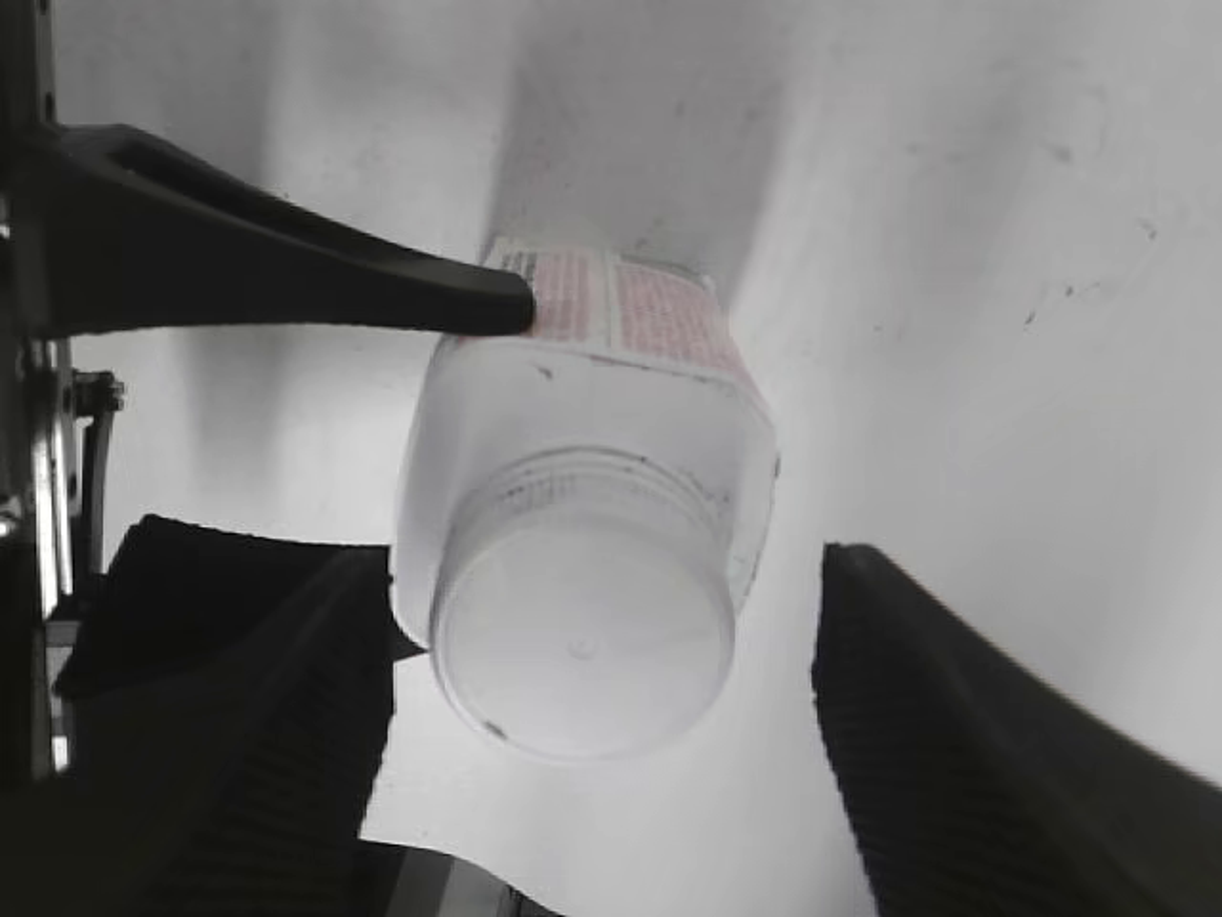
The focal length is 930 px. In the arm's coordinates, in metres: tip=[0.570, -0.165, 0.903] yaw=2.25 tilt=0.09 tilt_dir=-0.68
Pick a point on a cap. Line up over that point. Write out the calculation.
Cap: at (585, 648)
Going straight down, the gripper lands at: (606, 620)
Gap right in the image ~ -0.003 m
Gap up in the image ~ -0.002 m
Image right, in the arm's axes = (cos(yaw), sin(yaw)) = (cos(2.25), sin(2.25)) = (-0.628, 0.778)
Image up, in the arm's axes = (-sin(yaw), cos(yaw)) = (-0.778, -0.628)
Move = gap right * image right + gap up * image up = -0.003 * (-0.628, 0.778) + (-0.002) * (-0.778, -0.628) = (0.003, -0.001) m
New position = tip + move = (0.570, -0.165) + (0.003, -0.001) = (0.573, -0.166) m
Distance to move = sqrt(0.003**2 + (-0.001)**2) = 0.003 m
Already lined up (within 0.02 m)? 0.003 < 0.02, so yes
